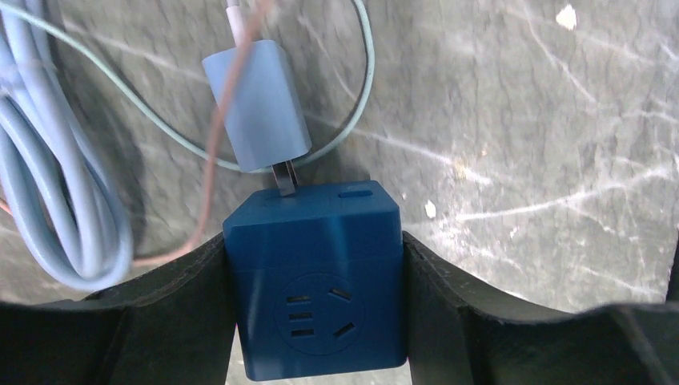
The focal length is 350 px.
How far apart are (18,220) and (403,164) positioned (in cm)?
17.6

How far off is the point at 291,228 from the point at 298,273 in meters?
0.015

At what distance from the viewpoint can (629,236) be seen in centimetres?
18.2

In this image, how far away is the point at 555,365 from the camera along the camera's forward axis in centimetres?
4.6

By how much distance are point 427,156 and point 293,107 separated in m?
0.070

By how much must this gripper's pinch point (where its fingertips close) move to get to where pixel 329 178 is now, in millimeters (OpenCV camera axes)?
(2, -25, 21)

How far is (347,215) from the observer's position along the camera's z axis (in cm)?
11.2

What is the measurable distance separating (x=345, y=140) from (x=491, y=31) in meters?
0.083

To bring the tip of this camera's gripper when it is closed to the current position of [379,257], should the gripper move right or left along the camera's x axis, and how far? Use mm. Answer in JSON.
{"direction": "right", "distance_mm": 20}

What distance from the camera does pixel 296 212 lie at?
4.75 inches

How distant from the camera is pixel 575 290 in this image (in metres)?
0.189

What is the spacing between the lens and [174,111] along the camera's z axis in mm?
161

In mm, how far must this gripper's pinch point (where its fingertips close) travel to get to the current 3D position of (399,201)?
46

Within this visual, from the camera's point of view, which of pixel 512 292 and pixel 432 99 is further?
pixel 512 292

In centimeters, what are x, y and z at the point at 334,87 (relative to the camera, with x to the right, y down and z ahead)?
(-0.2, -5.0, 16.0)

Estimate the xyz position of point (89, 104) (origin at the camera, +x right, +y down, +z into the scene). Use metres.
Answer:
(-0.116, -0.042, 0.159)

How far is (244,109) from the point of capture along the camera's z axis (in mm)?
136

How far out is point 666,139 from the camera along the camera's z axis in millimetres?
170

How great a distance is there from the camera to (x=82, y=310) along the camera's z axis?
5.3cm

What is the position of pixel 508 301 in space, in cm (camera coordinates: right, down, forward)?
(3.8, 2.3, 7.6)

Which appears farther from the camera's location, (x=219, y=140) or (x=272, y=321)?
(x=219, y=140)

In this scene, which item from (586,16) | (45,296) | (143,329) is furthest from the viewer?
(45,296)

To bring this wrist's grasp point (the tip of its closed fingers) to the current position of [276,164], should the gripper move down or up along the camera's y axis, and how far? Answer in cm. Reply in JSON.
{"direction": "up", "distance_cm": 3.0}

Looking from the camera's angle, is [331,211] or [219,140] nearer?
[331,211]

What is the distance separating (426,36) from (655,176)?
138mm

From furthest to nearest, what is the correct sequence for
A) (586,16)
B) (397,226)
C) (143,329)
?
(586,16) > (397,226) > (143,329)

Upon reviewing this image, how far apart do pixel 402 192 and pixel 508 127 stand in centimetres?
5.9
